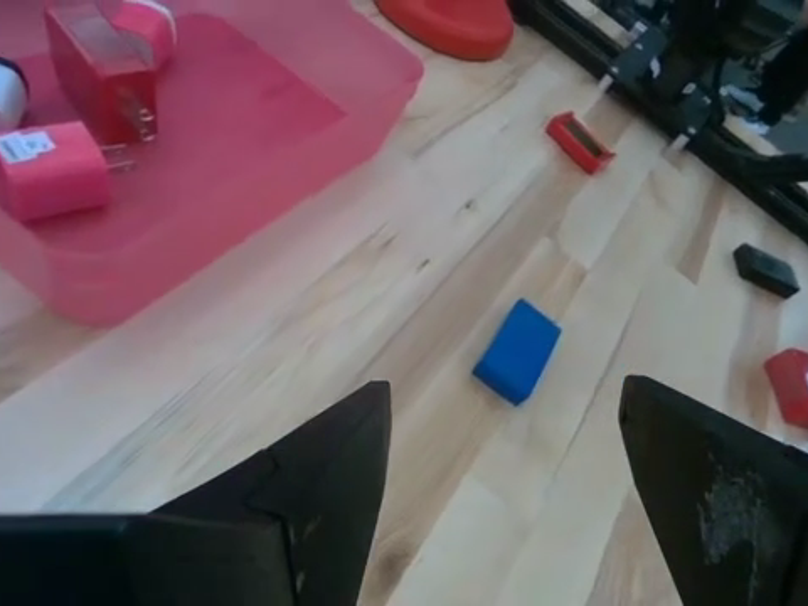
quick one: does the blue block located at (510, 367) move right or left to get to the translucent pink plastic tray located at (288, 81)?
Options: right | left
left
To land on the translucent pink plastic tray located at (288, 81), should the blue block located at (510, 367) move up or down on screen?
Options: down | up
up
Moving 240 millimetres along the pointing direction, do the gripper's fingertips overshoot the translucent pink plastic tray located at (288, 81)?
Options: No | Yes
No
